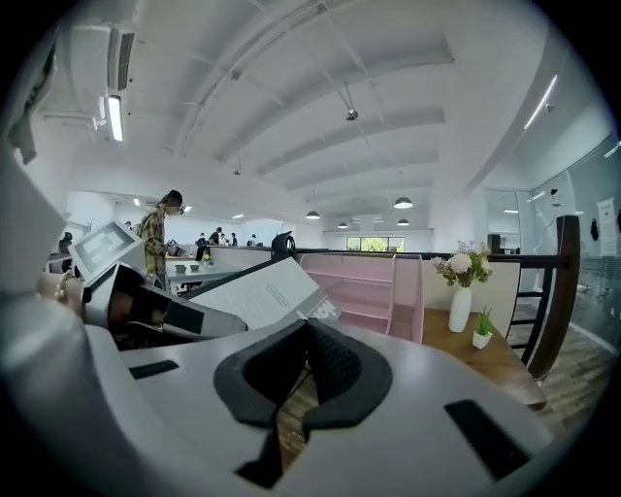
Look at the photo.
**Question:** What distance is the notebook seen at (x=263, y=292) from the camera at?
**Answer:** About 17.8 cm.

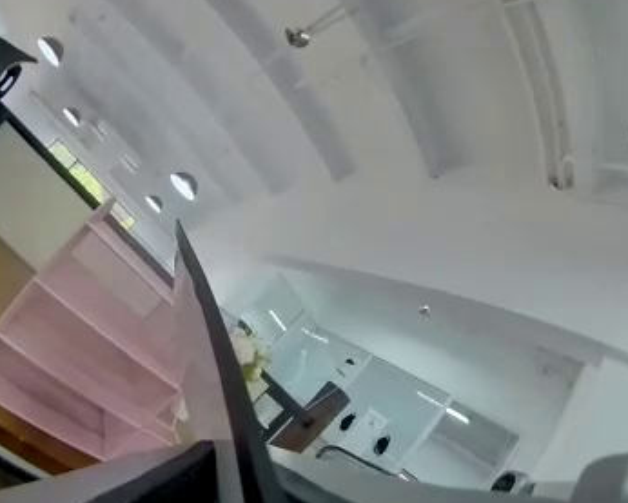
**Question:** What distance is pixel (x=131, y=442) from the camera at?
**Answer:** About 24.7 cm.

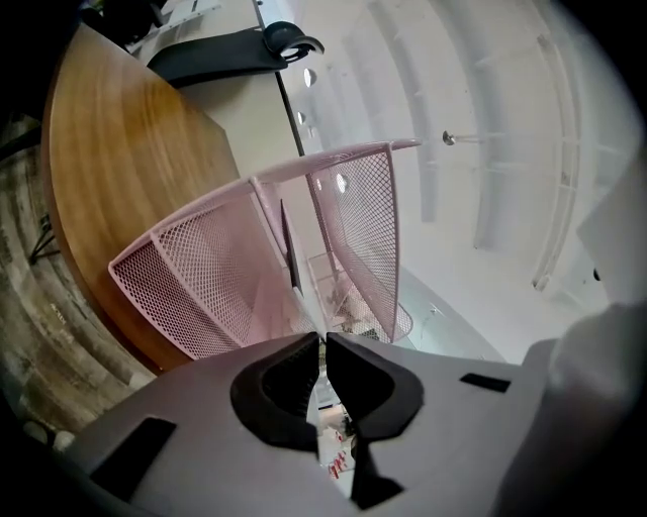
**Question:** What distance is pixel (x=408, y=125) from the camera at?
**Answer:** About 227.8 cm.

